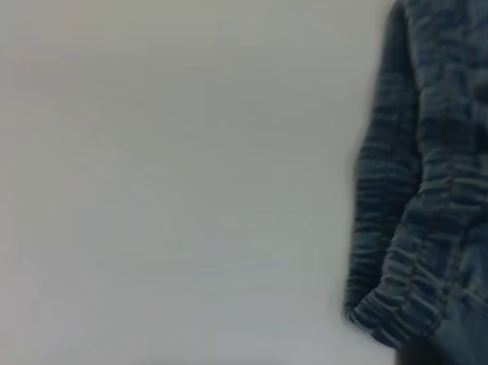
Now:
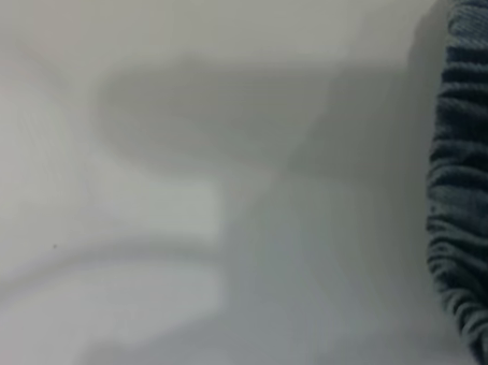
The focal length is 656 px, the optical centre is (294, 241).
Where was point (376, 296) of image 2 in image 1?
[331, 284]
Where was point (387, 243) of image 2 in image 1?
[333, 259]
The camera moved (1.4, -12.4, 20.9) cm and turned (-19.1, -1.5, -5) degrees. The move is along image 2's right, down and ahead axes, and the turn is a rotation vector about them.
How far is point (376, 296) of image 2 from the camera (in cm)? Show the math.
In image 1: (331, 284)
Lens distortion: small
Corrected for the turn = (331, 284) rotated by (19.1, 1.5, 5) degrees = (356, 65)
Shift in y = 65 − 296 = -231 px
Pixels from centre = 65 − 241 = -176 px
Depth = (focal length × move down − pixels from centre × move ahead) / shift = (656 × (-12.4) − (-176) × 20.9) / (-231) = (-8134.4 − (-3678.4)) / (-231) = -4456 / (-231) = 19.3 cm
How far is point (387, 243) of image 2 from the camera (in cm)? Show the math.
In image 1: (333, 259)
Lens distortion: small
Corrected for the turn = (333, 259) rotated by (19.1, 1.5, 5) degrees = (361, 38)
Shift in y = 38 − 243 = -205 px
Pixels from centre = 38 − 241 = -203 px
Depth = (focal length × move down − pixels from centre × move ahead) / shift = (656 × (-12.4) − (-203) × 20.9) / (-205) = (-8134.4 − (-4242.7)) / (-205) = -3891.7 / (-205) = 19.0 cm
